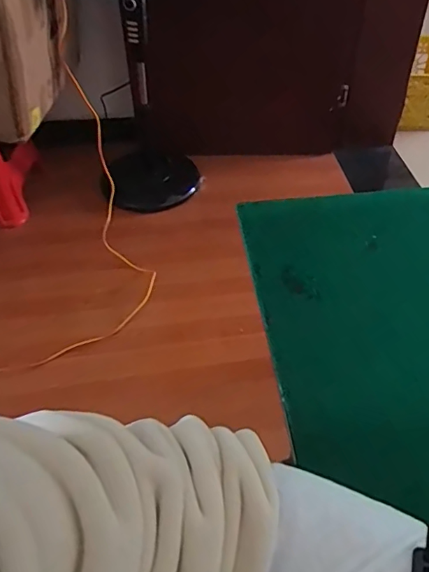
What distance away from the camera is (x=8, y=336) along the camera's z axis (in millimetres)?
1440

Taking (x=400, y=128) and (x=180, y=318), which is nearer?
(x=180, y=318)

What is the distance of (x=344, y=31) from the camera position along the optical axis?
6.143ft

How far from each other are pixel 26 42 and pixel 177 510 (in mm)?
1194

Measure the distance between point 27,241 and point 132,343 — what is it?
53.8 cm

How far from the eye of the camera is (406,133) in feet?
6.526

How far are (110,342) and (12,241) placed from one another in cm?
52.6

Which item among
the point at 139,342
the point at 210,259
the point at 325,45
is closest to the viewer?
the point at 139,342

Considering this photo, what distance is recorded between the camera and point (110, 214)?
1.651 metres

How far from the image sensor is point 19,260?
1592 mm

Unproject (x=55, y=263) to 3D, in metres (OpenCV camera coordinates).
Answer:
(-0.469, -0.083, 1.578)

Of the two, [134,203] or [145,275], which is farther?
[134,203]

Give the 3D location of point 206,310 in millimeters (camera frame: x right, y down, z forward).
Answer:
(-17, 61, 1469)

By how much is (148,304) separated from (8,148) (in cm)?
68.4

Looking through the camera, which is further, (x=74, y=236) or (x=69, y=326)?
(x=74, y=236)

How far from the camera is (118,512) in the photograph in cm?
28.7

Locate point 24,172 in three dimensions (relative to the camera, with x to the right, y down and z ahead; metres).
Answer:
(-0.607, -0.380, 1.665)

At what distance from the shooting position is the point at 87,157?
1.631m

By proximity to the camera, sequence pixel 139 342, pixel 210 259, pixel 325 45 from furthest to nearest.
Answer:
pixel 325 45
pixel 210 259
pixel 139 342

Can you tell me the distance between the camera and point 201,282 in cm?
154.6

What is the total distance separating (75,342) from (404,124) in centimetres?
152.9

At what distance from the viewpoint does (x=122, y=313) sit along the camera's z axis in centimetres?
146.2

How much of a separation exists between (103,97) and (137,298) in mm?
747
